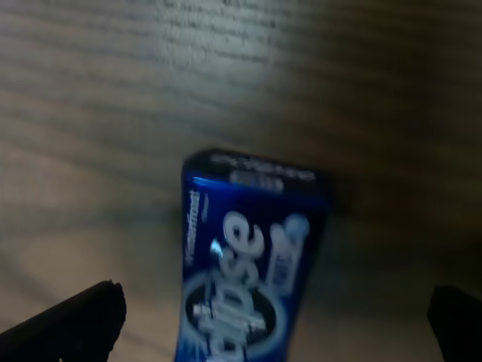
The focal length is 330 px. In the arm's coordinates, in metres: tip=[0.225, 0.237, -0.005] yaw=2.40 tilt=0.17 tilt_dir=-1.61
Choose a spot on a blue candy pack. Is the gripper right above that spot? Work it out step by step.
Blue candy pack: at (252, 262)
Going straight down, the gripper lands at: (281, 285)
Gap right in the picture ≈ -0.007 m
Gap up in the picture ≈ 0.013 m
Picture right, in the arm's axes = (cos(yaw), sin(yaw)) = (cos(2.40), sin(2.40)) = (-0.737, 0.675)
Picture up, in the arm's axes = (-sin(yaw), cos(yaw)) = (-0.675, -0.737)
Move = gap right · picture right + gap up · picture up = -0.007 · (-0.737, 0.675) + 0.013 · (-0.675, -0.737) = (-0.004, -0.014) m
Goal = tip + move = (0.225, 0.237) + (-0.004, -0.014) = (0.221, 0.223) m
Distance to move = √((-0.004)² + (-0.014)²) = 0.015 m
Lined up (within 0.02 m)? 0.015 < 0.02, so yes
